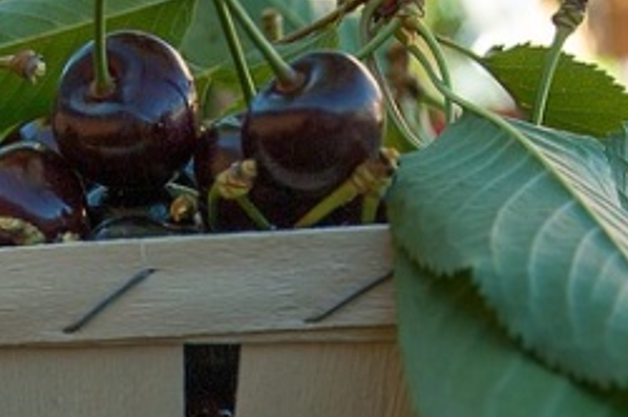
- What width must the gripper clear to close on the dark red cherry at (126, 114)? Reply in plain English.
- The dark red cherry at (126, 114) measures 2.5 centimeters across.
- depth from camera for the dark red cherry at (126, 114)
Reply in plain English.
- From the viewpoint of this photo, the dark red cherry at (126, 114) is 40.7 centimeters away.
